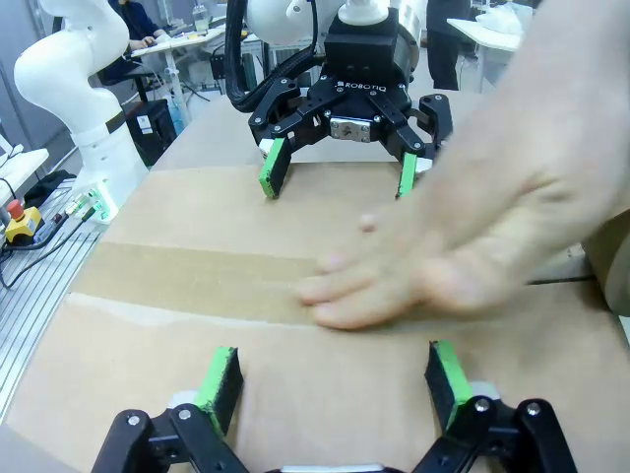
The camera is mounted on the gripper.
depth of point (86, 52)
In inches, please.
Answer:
18 in
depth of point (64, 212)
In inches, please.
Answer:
27 in
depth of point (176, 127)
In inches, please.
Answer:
85 in
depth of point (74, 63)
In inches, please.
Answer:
17 in
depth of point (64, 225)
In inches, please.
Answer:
26 in
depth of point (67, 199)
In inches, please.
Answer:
29 in
